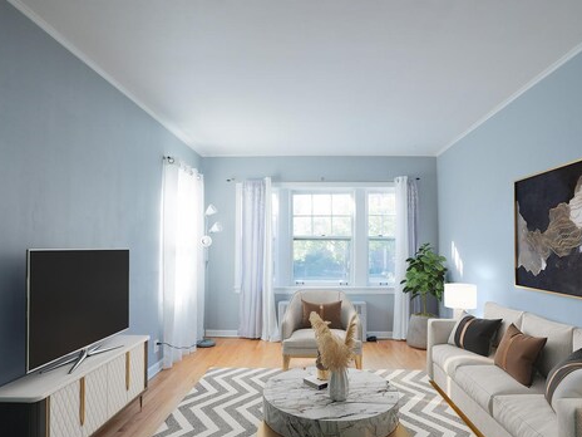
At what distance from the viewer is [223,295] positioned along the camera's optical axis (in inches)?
231

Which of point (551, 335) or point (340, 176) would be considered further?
point (340, 176)

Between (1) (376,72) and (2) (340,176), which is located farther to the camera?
(2) (340,176)

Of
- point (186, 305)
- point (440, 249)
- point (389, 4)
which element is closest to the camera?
point (389, 4)

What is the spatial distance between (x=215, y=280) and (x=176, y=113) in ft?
8.57

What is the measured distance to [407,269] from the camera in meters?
5.50

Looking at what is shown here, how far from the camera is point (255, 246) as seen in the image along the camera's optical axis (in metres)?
5.76

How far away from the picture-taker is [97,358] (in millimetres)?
2675

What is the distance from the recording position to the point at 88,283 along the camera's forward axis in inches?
108

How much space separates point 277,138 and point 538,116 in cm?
294

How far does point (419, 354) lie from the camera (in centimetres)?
480

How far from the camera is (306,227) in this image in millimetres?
6069

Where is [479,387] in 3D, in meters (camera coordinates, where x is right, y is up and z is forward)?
(1.33, -1.19, 2.64)

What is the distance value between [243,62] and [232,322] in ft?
13.0

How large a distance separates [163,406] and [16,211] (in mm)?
1986

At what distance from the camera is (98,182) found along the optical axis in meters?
3.25

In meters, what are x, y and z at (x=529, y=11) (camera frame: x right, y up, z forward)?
(1.43, 1.22, 2.33)

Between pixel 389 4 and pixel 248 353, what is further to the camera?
pixel 248 353

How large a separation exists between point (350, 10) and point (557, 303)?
2.64 metres

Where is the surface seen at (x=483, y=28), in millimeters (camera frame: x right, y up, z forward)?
(1236, 1211, 2513)

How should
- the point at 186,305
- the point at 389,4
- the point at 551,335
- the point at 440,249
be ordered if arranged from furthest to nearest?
the point at 440,249, the point at 186,305, the point at 551,335, the point at 389,4

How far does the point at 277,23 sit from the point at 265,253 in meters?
3.68

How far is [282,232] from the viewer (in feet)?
19.8
